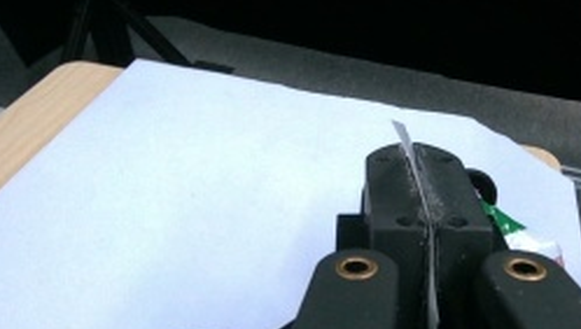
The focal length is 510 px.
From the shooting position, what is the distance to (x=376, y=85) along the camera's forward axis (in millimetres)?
1745

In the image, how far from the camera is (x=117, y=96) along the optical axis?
0.567 meters

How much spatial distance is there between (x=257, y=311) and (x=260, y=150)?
0.175 meters

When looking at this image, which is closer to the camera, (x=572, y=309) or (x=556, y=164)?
(x=572, y=309)

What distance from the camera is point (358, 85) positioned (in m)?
1.745

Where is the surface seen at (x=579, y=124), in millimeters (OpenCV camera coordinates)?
(969, -133, 1574)

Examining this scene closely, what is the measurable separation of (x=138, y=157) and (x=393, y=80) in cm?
139.1

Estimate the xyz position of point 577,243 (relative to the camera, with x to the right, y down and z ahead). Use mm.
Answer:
(249, 70, 410)

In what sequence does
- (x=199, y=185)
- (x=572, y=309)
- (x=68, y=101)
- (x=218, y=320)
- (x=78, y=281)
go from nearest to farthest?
(x=572, y=309)
(x=218, y=320)
(x=78, y=281)
(x=199, y=185)
(x=68, y=101)

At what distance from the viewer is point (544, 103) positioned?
5.453 feet

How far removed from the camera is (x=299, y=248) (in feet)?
1.375

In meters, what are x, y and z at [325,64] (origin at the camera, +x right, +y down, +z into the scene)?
(0.131, -0.366, 1.832)

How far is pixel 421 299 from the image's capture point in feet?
0.268

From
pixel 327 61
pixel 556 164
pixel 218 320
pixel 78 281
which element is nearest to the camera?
pixel 218 320

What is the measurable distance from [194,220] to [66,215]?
105mm

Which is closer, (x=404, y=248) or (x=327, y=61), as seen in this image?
(x=404, y=248)

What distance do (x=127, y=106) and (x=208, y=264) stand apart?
0.228 meters

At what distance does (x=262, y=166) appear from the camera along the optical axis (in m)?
0.488

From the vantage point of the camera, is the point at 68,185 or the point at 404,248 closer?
the point at 404,248

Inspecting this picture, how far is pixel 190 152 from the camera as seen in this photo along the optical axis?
0.503 metres

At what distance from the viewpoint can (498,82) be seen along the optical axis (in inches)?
53.92

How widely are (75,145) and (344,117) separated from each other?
0.263m

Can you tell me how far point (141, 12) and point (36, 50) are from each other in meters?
0.311
